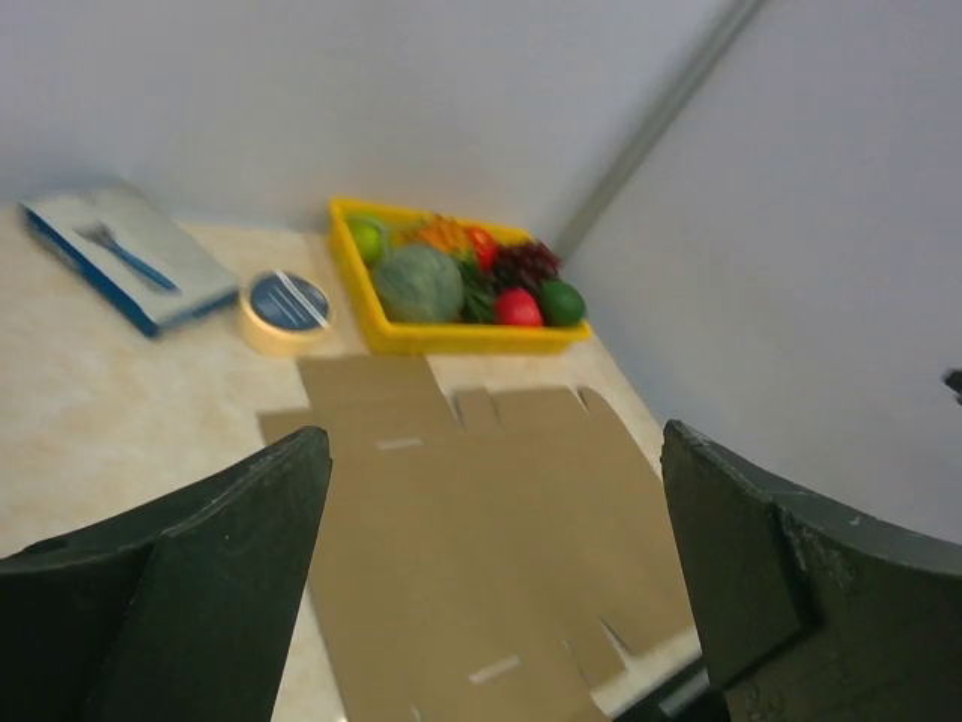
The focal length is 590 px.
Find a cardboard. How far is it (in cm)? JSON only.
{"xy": [496, 527], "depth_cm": 66.5}
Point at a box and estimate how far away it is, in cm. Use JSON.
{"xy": [108, 233], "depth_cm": 61.7}
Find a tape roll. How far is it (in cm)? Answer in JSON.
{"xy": [286, 312], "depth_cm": 66.5}
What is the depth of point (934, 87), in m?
0.719
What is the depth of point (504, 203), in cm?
100.9
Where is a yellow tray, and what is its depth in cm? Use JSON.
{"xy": [385, 337], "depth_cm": 72.7}
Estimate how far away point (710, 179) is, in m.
0.946
